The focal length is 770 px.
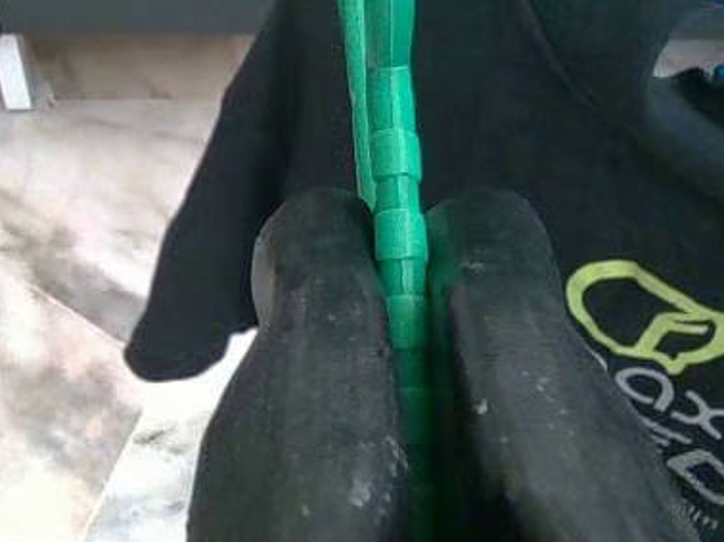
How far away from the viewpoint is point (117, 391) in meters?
0.853

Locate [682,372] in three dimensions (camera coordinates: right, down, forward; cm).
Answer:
(11.5, 3.6, 28.4)

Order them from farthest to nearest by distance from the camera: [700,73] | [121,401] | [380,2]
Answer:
[121,401] > [700,73] > [380,2]

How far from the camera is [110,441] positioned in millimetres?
821

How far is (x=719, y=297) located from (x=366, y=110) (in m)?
0.195

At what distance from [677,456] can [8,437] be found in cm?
70.1

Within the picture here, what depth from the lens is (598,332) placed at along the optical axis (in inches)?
11.40

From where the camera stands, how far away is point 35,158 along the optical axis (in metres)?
1.007

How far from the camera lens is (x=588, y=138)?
22.9cm

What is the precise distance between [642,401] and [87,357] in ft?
2.300

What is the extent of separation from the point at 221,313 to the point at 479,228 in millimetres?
277

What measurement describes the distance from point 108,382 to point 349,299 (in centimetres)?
84.1

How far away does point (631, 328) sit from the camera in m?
0.281

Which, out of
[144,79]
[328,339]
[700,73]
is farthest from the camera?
[144,79]

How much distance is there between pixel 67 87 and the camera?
1090 millimetres

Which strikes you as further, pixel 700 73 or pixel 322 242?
pixel 700 73

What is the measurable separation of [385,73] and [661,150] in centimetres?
15.1

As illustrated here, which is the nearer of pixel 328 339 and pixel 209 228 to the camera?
pixel 328 339

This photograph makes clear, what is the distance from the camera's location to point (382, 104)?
0.093 metres

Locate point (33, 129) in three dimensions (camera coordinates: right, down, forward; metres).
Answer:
(-0.457, -0.196, 1.033)

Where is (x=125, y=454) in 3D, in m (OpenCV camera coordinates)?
(-0.250, 0.193, 0.817)

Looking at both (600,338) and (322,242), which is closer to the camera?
(322,242)

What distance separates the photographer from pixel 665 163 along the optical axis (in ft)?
0.729
